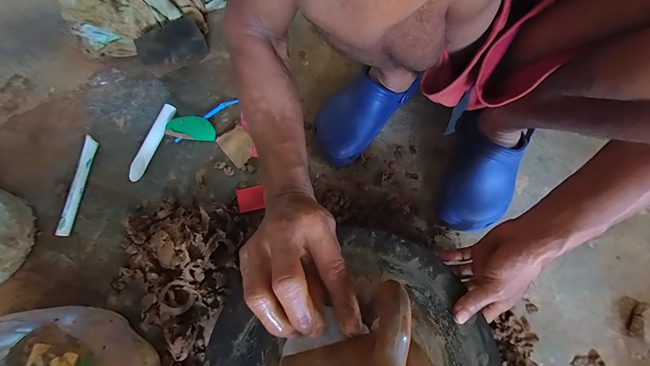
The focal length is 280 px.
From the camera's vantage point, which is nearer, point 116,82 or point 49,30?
point 116,82

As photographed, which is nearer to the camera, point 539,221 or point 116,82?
point 539,221

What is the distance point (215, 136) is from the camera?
515 millimetres

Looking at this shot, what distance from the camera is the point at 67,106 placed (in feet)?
1.726

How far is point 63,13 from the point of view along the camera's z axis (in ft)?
1.863

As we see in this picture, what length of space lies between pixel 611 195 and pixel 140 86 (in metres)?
0.735

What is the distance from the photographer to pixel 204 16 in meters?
0.587

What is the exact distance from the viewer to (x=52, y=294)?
418 mm

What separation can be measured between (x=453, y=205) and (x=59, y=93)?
29.95 inches

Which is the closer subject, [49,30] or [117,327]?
[117,327]

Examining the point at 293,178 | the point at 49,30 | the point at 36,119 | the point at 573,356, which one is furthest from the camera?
the point at 49,30

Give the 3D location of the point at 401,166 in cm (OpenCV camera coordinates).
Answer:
(14.0, -2.9, 50.7)

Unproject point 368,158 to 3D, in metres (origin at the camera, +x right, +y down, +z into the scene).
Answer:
(0.079, -0.044, 0.506)

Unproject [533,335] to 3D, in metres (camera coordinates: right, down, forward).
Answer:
(0.316, 0.231, 0.418)

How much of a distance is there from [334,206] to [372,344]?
0.262 meters

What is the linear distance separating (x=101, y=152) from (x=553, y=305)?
2.628ft

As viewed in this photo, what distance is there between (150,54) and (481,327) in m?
0.687

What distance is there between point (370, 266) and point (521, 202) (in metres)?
0.321

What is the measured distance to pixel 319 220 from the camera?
0.230 m

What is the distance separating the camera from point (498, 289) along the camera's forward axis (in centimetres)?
31.6

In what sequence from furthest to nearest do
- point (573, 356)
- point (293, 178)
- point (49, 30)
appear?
point (49, 30)
point (573, 356)
point (293, 178)

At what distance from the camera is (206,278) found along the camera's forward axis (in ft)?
1.367

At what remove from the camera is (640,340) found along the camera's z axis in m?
0.413
